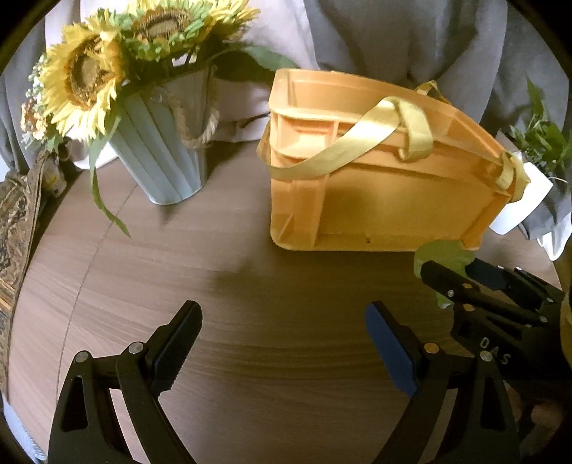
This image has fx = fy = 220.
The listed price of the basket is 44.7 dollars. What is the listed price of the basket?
44.7 dollars
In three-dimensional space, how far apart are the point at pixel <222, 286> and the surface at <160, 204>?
The point at pixel <222, 286> and the surface at <160, 204> are 0.157 metres apart.
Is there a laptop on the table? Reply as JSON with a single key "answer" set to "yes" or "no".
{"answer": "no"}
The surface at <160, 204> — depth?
The distance from the camera to the surface at <160, 204> is 0.264 metres.
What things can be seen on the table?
There is an orange basket with yellow straps, a metal bucket of sunflowers, a green plant in a white pot, and a pale green object by the black gripper on the right.
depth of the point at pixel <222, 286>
The camera sees the point at pixel <222, 286> at a depth of 0.200 metres.
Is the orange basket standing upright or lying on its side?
The orange basket is standing upright.
